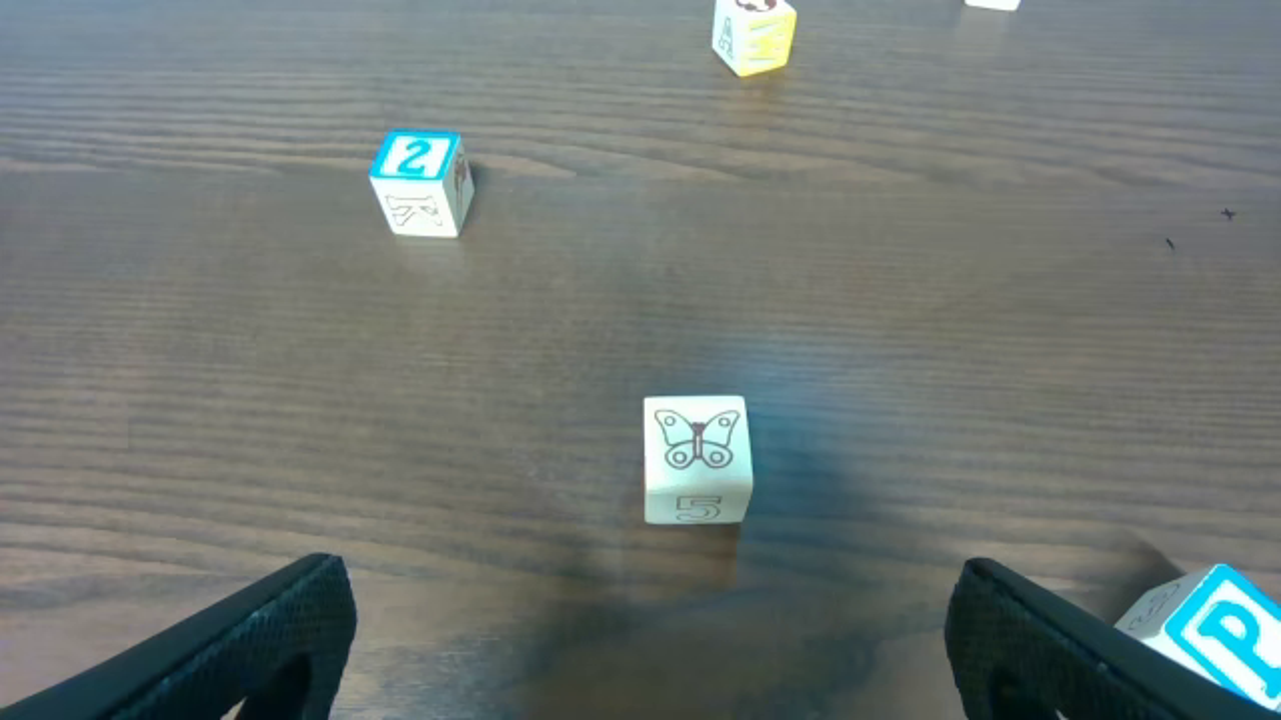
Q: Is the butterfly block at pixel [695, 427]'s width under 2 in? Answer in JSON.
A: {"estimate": true}
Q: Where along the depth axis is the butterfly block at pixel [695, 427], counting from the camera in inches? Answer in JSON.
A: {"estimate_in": 7.3}
